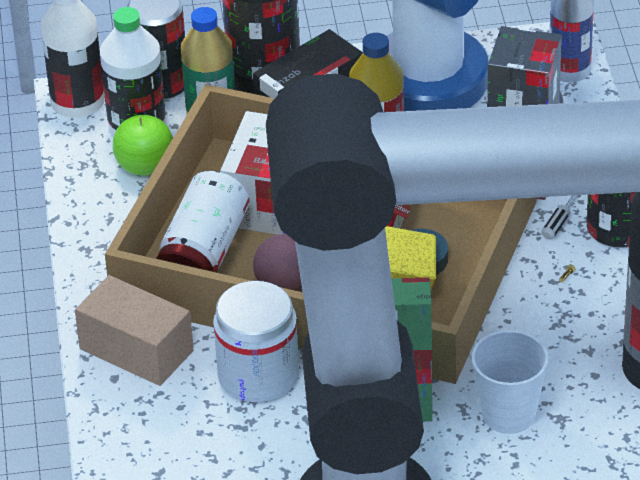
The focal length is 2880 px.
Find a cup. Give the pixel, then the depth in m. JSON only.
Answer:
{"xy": [509, 379], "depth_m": 3.038}

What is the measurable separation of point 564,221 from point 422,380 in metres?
0.343

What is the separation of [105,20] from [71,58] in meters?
1.617

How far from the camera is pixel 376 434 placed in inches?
108.83

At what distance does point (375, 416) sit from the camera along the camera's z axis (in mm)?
2747

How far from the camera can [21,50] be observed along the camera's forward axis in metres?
4.750

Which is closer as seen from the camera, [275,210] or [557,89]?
[275,210]

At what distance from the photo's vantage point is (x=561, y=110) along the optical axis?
2612mm

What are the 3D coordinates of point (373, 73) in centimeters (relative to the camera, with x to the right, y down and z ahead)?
(6.0, -18.8, 324.5)

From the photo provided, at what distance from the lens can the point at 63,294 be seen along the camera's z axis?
3189 millimetres

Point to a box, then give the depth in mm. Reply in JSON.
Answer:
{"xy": [134, 330], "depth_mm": 3056}

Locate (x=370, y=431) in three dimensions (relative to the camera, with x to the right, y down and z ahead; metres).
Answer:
(0.048, 0.184, 2.761)

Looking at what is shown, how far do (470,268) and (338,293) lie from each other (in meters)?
0.558

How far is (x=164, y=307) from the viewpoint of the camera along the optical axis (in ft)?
10.105

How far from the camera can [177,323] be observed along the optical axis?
3062mm

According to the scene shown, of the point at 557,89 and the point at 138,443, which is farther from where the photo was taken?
the point at 557,89

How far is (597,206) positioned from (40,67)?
73.66 inches

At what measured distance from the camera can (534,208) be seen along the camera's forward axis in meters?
3.267

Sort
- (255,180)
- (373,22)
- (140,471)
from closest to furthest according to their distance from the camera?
(140,471), (255,180), (373,22)
